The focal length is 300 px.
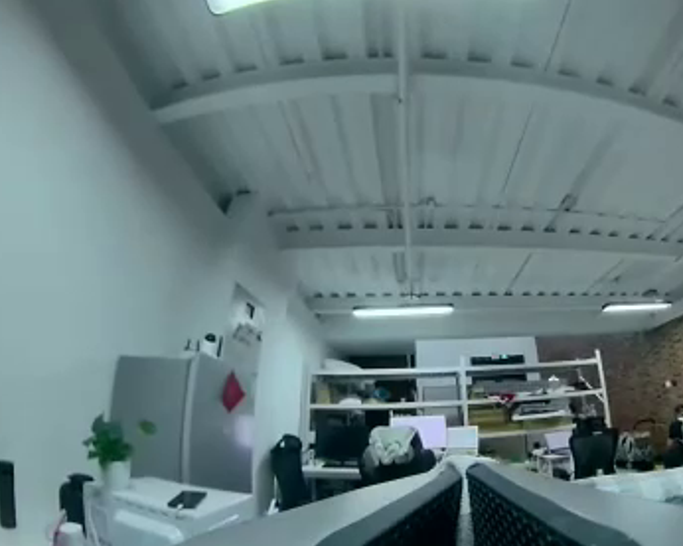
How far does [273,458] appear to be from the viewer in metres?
2.201

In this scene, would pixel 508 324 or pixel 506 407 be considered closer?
pixel 506 407

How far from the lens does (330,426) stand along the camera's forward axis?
324.5cm

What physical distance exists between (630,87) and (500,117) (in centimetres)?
80.6

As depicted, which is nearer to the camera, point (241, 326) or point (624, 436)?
point (241, 326)

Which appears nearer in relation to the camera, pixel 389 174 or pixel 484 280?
pixel 389 174

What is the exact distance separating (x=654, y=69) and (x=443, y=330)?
12.449 feet

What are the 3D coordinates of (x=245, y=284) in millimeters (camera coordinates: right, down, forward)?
(-717, 79, 2325)

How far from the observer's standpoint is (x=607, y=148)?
1.420 m

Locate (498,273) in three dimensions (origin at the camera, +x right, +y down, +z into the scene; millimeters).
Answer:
(1800, -35, 3137)

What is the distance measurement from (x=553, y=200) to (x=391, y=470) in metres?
2.374

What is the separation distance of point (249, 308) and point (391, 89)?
1760 millimetres

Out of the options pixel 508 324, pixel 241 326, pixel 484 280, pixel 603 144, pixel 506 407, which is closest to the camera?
pixel 603 144

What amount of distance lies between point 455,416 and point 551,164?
10.100 feet

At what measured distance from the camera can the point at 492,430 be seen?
2.819 m

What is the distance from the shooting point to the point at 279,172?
228.8 cm

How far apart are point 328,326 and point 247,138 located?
10.037ft

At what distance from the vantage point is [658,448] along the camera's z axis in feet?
7.960

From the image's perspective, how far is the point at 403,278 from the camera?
3551 millimetres

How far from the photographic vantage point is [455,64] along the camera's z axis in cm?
127.9

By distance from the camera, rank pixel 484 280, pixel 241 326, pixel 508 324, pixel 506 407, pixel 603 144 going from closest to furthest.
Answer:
1. pixel 603 144
2. pixel 241 326
3. pixel 506 407
4. pixel 484 280
5. pixel 508 324

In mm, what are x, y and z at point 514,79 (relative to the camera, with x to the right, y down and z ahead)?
(744, -982, 1164)

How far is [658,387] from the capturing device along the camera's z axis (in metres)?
2.761
